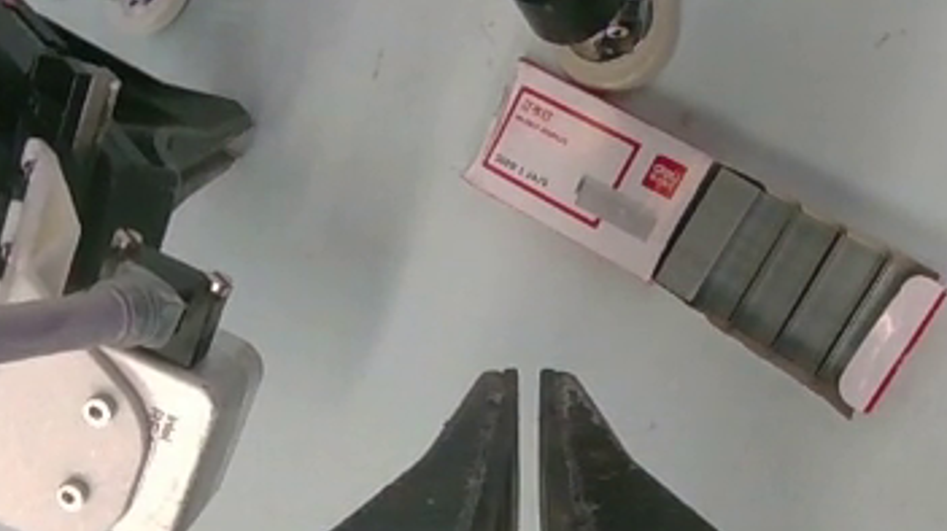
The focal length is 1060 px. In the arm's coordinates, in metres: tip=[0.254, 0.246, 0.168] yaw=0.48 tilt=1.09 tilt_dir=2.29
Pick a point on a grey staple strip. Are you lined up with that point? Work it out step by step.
Grey staple strip: at (729, 198)
Spot straight below the gripper: (760, 413)
Gap right in the image ≈ -0.004 m
Gap up in the image ≈ 0.056 m
Image right, in the arm's axes = (cos(yaw), sin(yaw)) = (cos(0.48), sin(0.48)) = (0.887, 0.462)
Image up, in the arm's axes = (-sin(yaw), cos(yaw)) = (-0.462, 0.887)
Move = gap right × image right + gap up × image up = -0.004 × (0.887, 0.462) + 0.056 × (-0.462, 0.887) = (-0.029, 0.048) m
Goal = tip + move = (0.254, 0.246) + (-0.029, 0.048) = (0.225, 0.294) m
Length of the move = √((-0.029)² + 0.048²) = 0.056 m
Lined up (within 0.02 m)? 0.056 ≥ 0.02, so no
